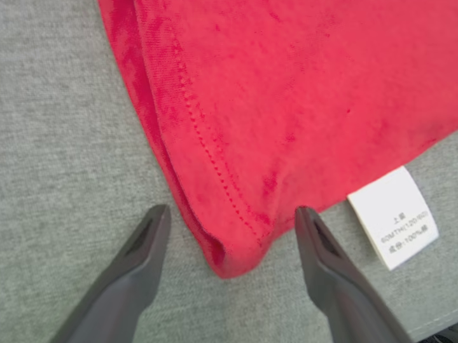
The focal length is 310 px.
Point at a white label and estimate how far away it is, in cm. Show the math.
Location: (394, 217)
Opposite edges: (376, 181), (415, 254)
Size in the image = √((415 - 376)² + (254 - 181)²) = 83 px
Physical size ≈ 3.1 cm
Depth = focal length × physical size / size in the image = 310 × 3.1 / 83 = 11.6 cm
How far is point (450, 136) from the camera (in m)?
0.140
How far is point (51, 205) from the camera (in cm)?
9.1
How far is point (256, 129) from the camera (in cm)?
10.9
